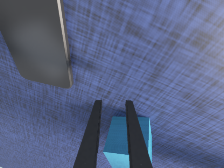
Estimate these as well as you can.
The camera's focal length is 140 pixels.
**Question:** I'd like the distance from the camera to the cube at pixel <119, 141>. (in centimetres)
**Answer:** Maybe 17.0 centimetres.

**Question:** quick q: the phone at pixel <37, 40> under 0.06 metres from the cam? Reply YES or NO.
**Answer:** NO

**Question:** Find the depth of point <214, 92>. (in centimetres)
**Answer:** That's 13.9 centimetres.

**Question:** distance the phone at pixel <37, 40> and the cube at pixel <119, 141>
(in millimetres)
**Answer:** Estimated: 148 millimetres.

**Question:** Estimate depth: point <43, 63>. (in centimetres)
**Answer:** Estimated at 15.7 centimetres.

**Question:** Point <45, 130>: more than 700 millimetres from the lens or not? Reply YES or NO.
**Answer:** NO

